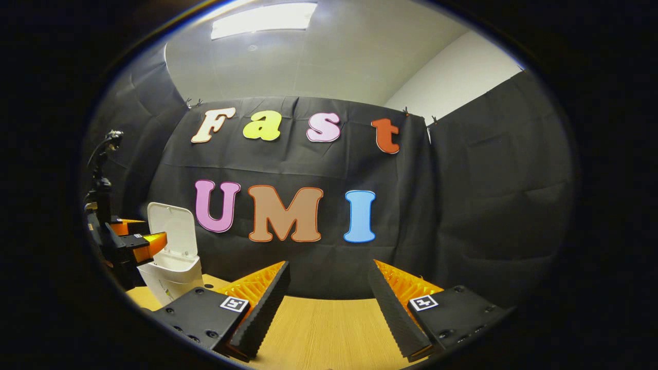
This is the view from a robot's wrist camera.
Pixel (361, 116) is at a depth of 0.994m.
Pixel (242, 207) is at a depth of 0.777m.
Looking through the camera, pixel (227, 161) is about 0.804m away.
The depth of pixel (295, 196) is 0.812m.
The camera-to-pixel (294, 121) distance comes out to 0.936m.
